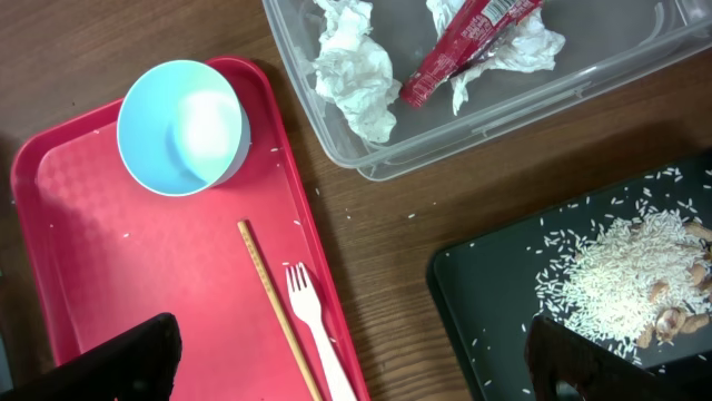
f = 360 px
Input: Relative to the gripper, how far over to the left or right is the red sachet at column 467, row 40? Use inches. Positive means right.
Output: 3.6
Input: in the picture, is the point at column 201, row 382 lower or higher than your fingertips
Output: lower
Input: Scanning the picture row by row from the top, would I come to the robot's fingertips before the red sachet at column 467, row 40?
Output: no
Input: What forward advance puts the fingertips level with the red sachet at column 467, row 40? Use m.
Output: 0.247
